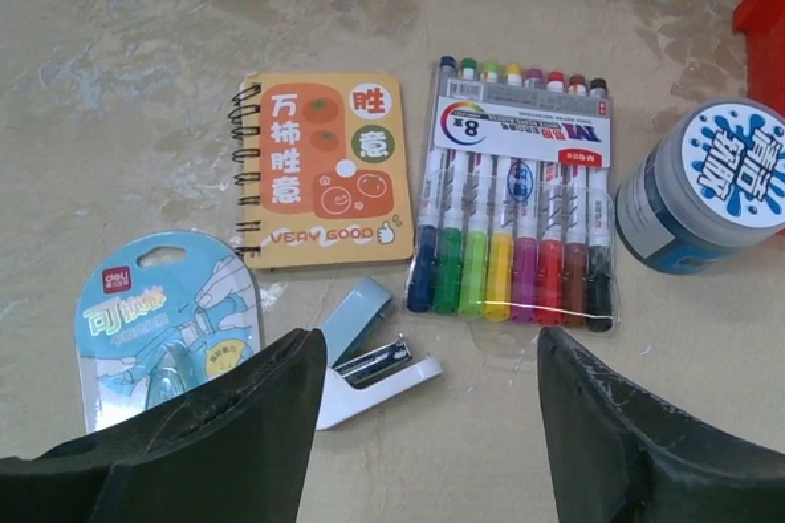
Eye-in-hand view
- Depth of the stapler @ (370, 377) from the viewer?
(A) 54 millimetres (B) 245 millimetres (C) 521 millimetres (D) 115 millimetres
- B
- Before the grasp: does the marker pack @ (515, 258) fit within a 200 millimetres grip aperture?
(A) No (B) Yes
- B
